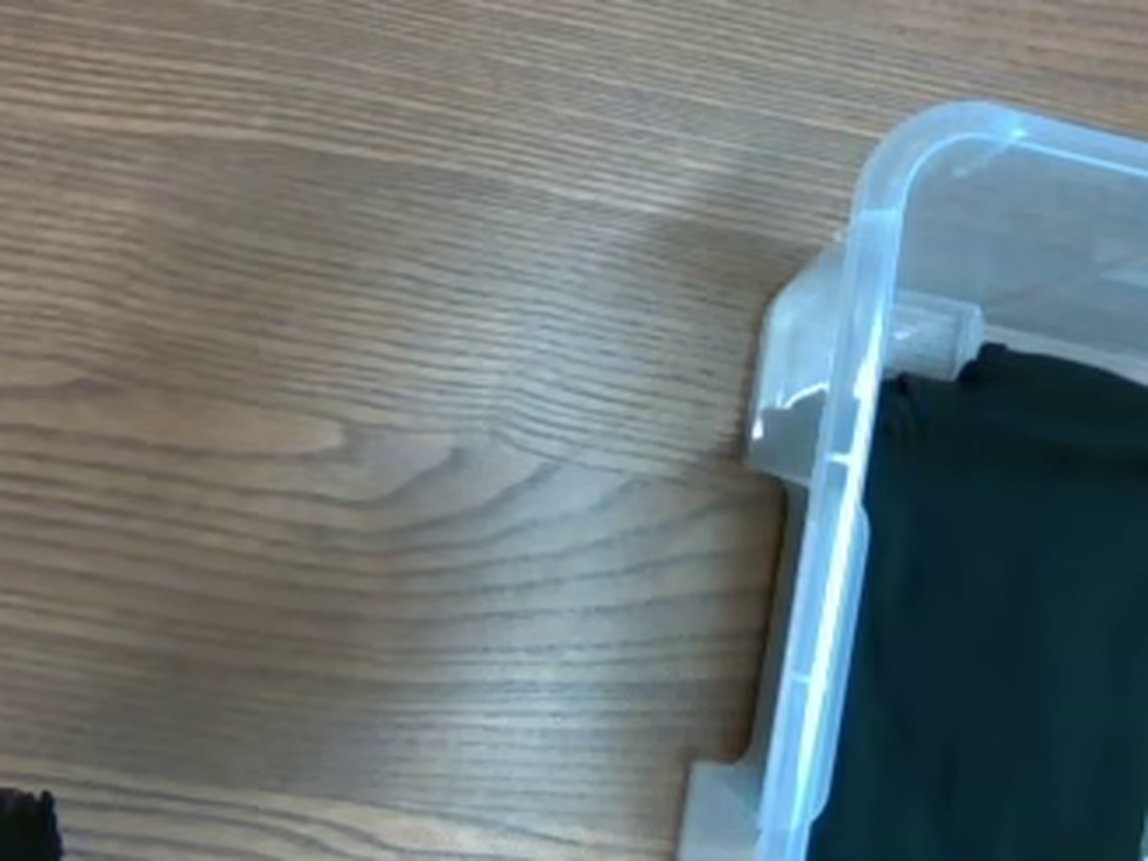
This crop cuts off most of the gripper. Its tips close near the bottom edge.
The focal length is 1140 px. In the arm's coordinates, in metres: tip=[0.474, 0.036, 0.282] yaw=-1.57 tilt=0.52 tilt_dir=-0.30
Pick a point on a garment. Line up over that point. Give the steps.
Garment: at (1013, 663)
Spot straight below the gripper: (455, 586)
Offset right in the picture ≈ 0.152 m
Offset up in the picture ≈ -0.015 m
Picture right, in the arm's axes = (cos(yaw), sin(yaw)) = (cos(-1.57), sin(-1.57)) = (0.001, -1.000)
Picture up, in the arm's axes = (-sin(yaw), cos(yaw)) = (1.000, 0.001)
Move = offset right * picture right + offset up * picture up = 0.152 * (0.001, -1.000) + (-0.015) * (1.000, 0.001) = (-0.015, -0.152) m
Target = tip + move = (0.474, 0.036) + (-0.015, -0.152) = (0.459, -0.116) m
Distance to move = sqrt((-0.015)^2 + (-0.152)^2) = 0.153 m
Lined up to begin with (within 0.02 m)? 0.153 >= 0.02, so no
